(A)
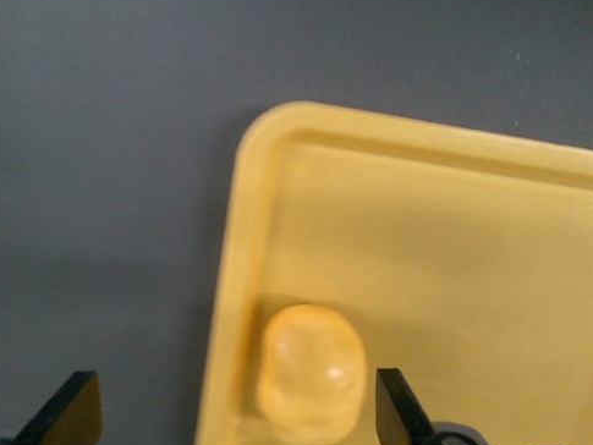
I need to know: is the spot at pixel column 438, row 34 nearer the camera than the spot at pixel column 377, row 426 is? No
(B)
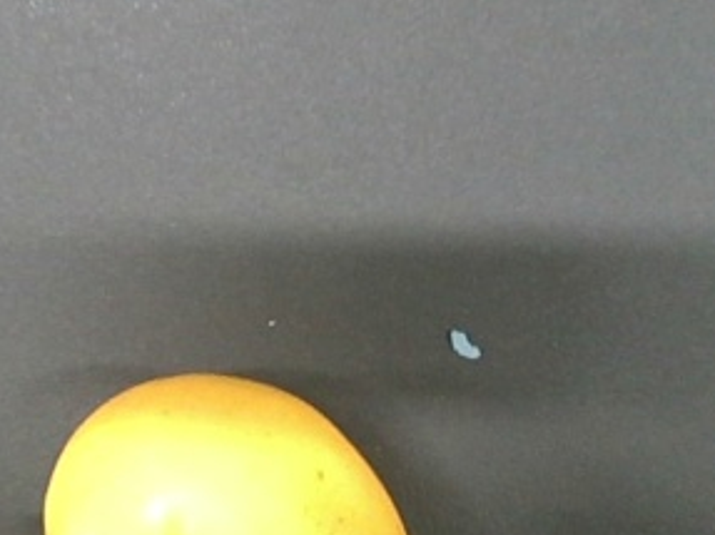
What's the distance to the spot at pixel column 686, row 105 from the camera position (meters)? 0.176
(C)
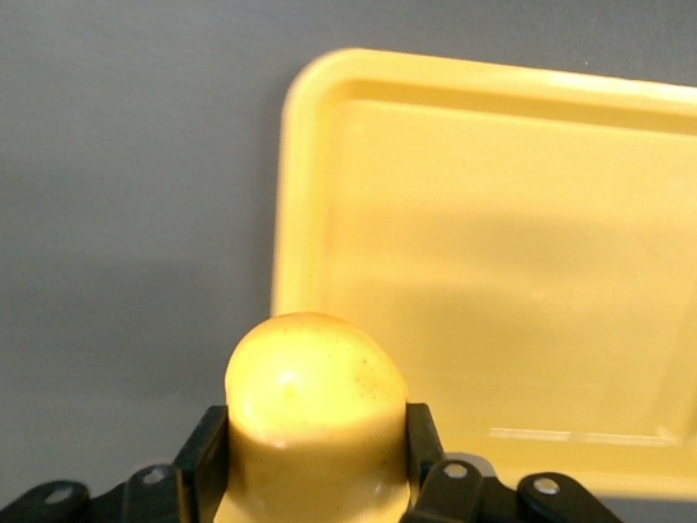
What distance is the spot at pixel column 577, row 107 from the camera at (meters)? 0.266
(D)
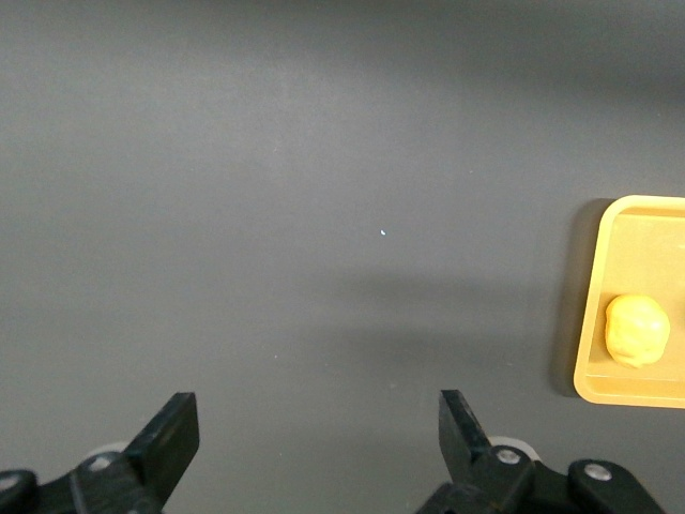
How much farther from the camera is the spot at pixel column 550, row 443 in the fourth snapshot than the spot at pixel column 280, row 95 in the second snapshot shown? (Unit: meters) 0.394
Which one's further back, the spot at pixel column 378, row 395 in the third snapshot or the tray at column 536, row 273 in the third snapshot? tray at column 536, row 273 in the third snapshot
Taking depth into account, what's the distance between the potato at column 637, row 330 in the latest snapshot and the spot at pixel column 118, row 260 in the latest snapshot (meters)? 0.637
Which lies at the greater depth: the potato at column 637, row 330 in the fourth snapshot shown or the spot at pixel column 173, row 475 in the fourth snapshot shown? potato at column 637, row 330 in the fourth snapshot shown
